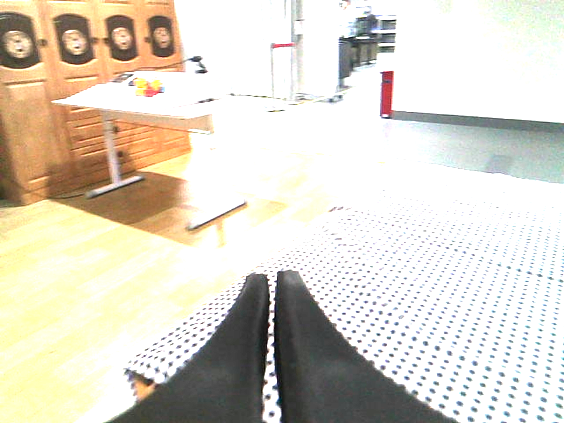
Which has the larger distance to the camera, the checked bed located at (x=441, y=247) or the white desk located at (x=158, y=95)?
white desk

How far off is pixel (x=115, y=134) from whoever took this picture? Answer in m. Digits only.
3.37

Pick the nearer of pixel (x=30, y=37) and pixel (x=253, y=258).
pixel (x=253, y=258)

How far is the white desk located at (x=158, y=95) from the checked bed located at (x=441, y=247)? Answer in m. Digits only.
1.82

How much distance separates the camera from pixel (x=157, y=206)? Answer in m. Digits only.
2.82

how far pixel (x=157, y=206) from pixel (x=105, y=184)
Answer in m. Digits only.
0.70

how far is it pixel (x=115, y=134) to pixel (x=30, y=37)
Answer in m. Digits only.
0.88

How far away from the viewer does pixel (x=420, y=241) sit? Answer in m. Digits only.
1.17

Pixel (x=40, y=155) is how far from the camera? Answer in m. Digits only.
2.92

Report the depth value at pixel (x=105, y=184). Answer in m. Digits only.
3.28

